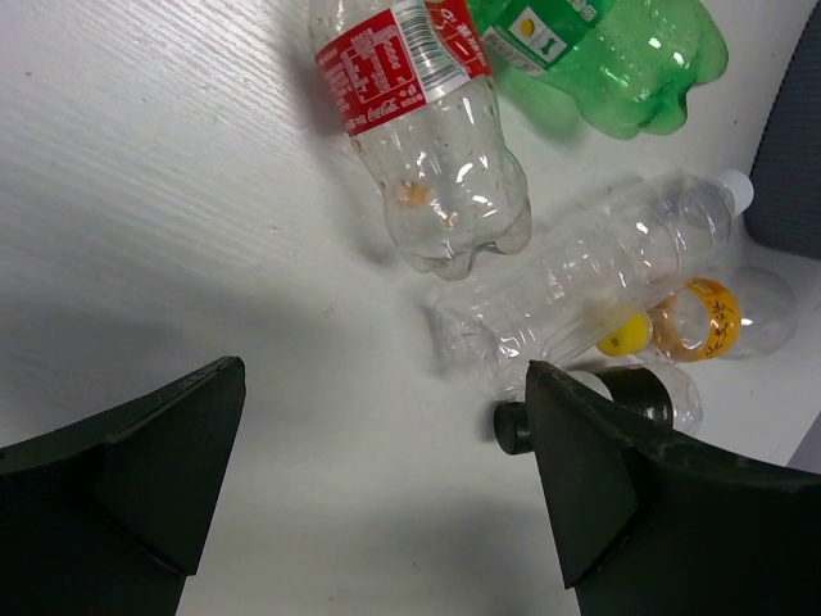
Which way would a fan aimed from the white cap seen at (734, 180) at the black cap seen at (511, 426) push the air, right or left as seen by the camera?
Left.
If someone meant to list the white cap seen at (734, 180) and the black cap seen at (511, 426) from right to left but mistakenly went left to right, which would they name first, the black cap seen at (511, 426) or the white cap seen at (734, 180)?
The black cap.
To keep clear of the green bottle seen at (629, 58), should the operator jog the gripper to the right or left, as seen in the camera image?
Left.
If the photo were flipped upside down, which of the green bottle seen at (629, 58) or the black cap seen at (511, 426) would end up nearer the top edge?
The black cap.
